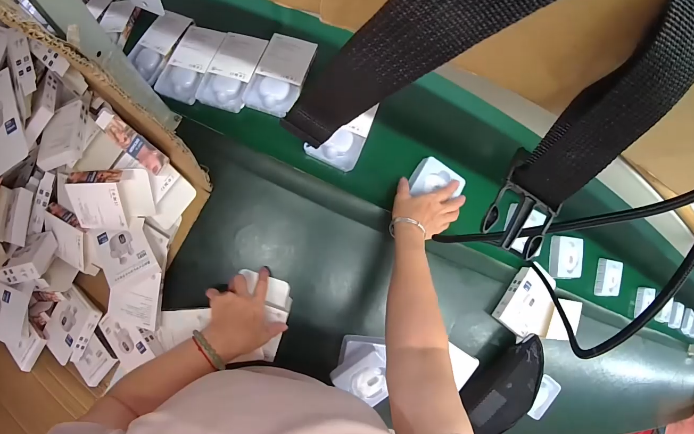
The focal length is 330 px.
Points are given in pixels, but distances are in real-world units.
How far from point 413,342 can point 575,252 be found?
48.8cm

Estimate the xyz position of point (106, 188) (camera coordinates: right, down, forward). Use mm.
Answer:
(-334, -31, 362)

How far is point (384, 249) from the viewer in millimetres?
567

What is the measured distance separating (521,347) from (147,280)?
665mm

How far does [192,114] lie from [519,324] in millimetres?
723

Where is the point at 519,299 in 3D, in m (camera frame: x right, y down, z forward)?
(0.324, 0.164, 0.548)

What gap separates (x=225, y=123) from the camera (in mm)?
528

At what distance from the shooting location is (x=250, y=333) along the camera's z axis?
1.318ft

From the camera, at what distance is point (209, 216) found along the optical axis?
52.5cm

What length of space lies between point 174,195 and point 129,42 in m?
0.372

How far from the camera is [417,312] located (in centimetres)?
37.9

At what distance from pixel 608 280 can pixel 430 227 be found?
1.728ft

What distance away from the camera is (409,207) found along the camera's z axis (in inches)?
20.00

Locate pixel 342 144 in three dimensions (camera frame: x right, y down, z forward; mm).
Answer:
(-9, -122, 541)

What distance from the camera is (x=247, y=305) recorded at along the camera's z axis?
0.429 meters

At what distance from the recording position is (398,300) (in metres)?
0.403

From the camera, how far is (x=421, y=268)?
42.5 cm
